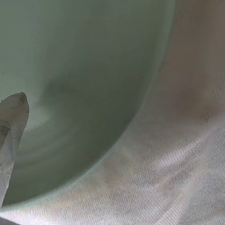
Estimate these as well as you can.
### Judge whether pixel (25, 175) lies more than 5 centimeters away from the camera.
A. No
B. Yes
B

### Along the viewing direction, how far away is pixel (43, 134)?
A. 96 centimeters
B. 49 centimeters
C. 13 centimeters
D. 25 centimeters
C

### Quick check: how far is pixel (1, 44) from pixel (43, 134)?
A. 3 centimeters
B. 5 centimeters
B

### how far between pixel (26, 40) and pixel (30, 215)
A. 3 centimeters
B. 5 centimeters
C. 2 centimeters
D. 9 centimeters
D

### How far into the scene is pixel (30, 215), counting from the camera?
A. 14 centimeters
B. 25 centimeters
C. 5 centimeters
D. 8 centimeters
A

